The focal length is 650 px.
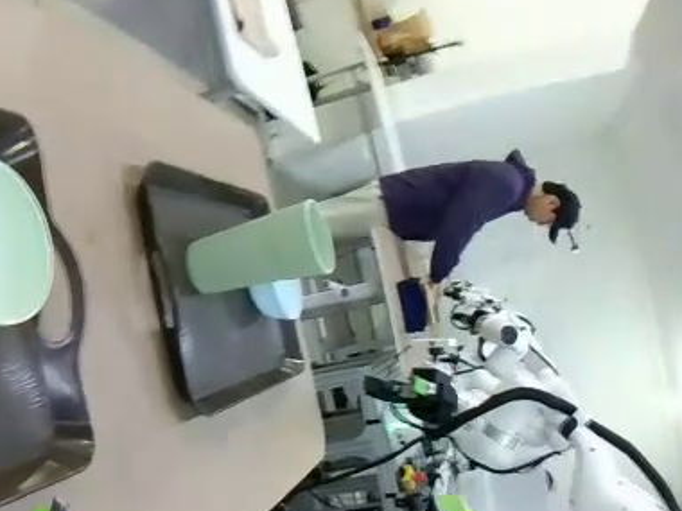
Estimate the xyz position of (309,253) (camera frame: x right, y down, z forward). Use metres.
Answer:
(-0.034, -0.002, 0.707)

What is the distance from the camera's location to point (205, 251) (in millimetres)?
741

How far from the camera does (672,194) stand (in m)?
3.869

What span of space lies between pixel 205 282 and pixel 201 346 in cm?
7.6

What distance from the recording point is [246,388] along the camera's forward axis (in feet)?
2.649

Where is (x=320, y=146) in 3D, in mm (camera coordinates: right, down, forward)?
(-130, -722, 4247)

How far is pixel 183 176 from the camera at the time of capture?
0.766 meters

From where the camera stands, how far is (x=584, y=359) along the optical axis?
4.265 metres

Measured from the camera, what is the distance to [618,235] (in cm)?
423.0

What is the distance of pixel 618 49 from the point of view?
4064mm

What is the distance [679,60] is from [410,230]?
2245mm

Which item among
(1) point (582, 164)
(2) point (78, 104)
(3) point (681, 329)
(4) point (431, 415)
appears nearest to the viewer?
(2) point (78, 104)

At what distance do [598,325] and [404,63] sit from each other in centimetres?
225.9

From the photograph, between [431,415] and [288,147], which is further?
[288,147]

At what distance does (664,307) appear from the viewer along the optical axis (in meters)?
4.049

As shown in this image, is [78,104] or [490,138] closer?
[78,104]

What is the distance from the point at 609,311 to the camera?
13.885 feet

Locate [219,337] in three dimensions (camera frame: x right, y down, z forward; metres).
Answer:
(-0.150, 0.101, 0.791)

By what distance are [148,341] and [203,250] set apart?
14.8 centimetres

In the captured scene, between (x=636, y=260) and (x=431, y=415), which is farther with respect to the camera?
(x=636, y=260)

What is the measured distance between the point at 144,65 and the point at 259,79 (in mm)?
553

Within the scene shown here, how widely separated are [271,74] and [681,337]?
3576 millimetres

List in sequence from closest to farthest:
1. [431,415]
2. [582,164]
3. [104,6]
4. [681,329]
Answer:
1. [431,415]
2. [104,6]
3. [681,329]
4. [582,164]
